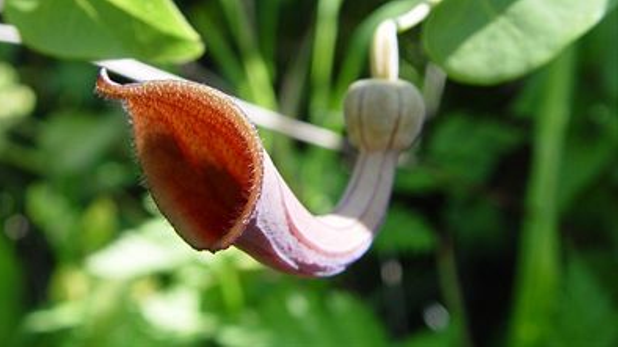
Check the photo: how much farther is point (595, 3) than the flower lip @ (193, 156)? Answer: 32 mm
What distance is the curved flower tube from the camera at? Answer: 172 mm
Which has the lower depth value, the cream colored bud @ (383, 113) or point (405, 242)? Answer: the cream colored bud @ (383, 113)
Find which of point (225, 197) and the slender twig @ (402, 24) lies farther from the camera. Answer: the slender twig @ (402, 24)
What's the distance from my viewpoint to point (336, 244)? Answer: 186 mm
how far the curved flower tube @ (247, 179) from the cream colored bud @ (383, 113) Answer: 30 mm
